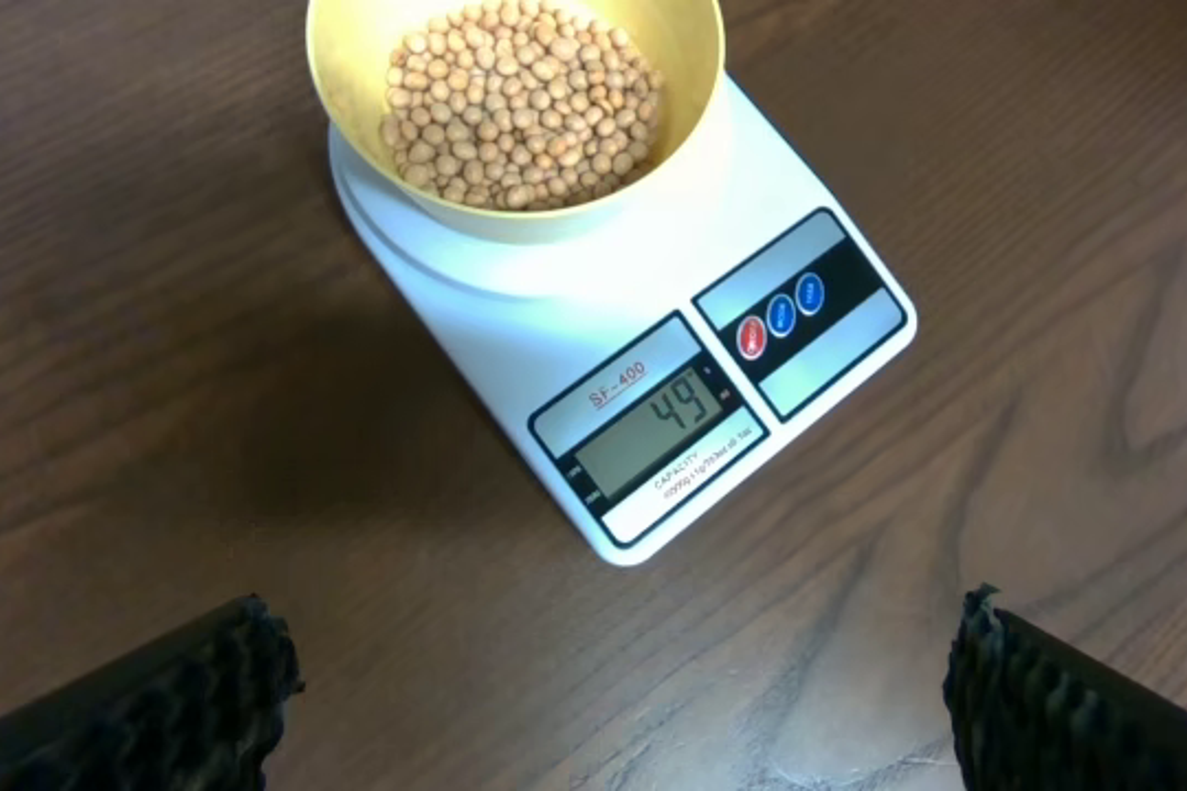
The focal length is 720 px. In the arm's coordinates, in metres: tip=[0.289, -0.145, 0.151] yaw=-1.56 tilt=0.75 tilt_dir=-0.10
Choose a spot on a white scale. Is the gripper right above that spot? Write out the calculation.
White scale: pixel (790, 181)
Going straight down, the gripper lands at: (580, 622)
Gap right in the image ≈ 0.074 m
Gap up in the image ≈ 0.160 m
Image right, in the arm's axes = (cos(yaw), sin(yaw)) = (cos(-1.56), sin(-1.56)) = (0.011, -1.000)
Image up, in the arm's axes = (-sin(yaw), cos(yaw)) = (1.000, 0.011)
Move = gap right × image right + gap up × image up = 0.074 × (0.011, -1.000) + 0.160 × (1.000, 0.011) = (0.161, -0.072) m
New position = tip + move = (0.289, -0.145) + (0.161, -0.072) = (0.450, -0.217) m
Distance to move = √(0.161² + (-0.072)²) = 0.176 m
Lined up (within 0.02 m)? 0.176 ≥ 0.02, so no
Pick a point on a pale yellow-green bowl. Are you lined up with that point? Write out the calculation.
Pale yellow-green bowl: pixel (691, 58)
Going straight down, the gripper lands at: (580, 622)
Gap right in the image ≈ 0.027 m
Gap up in the image ≈ 0.169 m
Image right, in the arm's axes = (cos(yaw), sin(yaw)) = (cos(-1.56), sin(-1.56)) = (0.011, -1.000)
Image up, in the arm's axes = (-sin(yaw), cos(yaw)) = (1.000, 0.011)
Move = gap right × image right + gap up × image up = 0.027 × (0.011, -1.000) + 0.169 × (1.000, 0.011) = (0.169, -0.025) m
New position = tip + move = (0.289, -0.145) + (0.169, -0.025) = (0.458, -0.170) m
Distance to move = √(0.169² + (-0.025)²) = 0.171 m
Lined up (within 0.02 m)? 0.171 ≥ 0.02, so no
